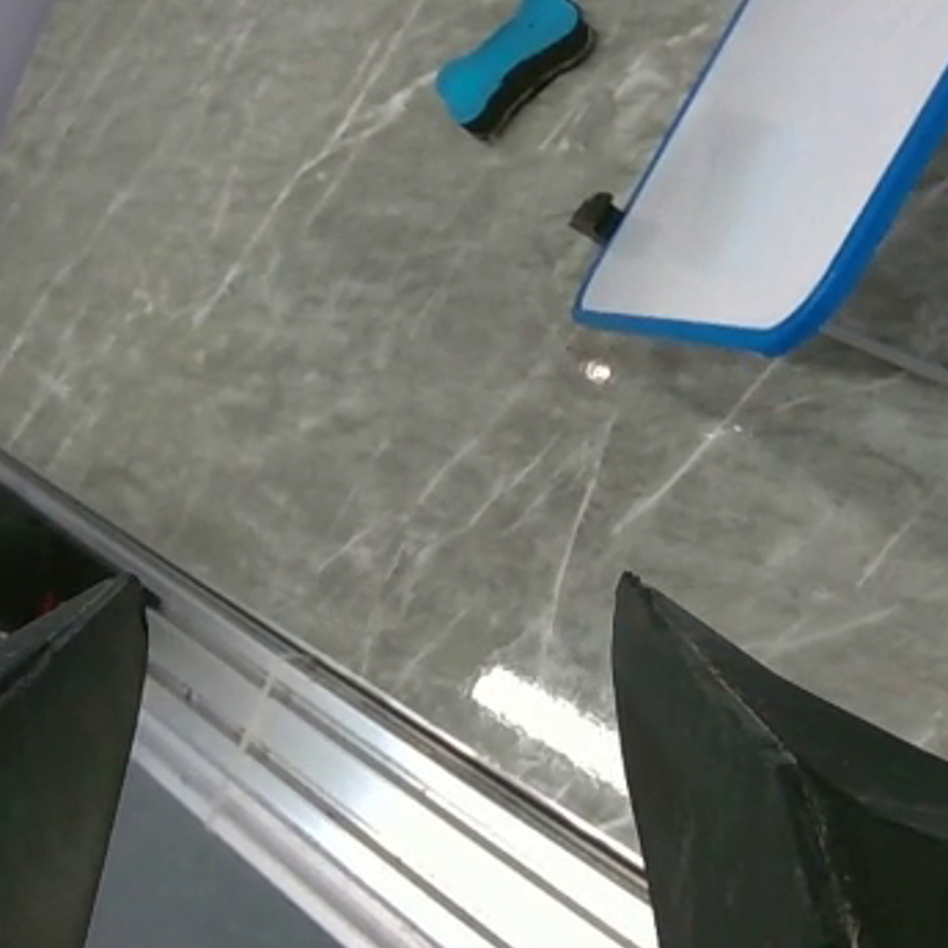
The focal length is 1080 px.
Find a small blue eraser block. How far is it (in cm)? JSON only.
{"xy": [545, 39], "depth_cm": 47.3}
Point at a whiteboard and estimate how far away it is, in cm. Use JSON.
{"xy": [875, 12], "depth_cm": 28.0}
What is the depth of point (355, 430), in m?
0.52
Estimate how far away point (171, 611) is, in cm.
56.4
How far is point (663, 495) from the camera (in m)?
0.41
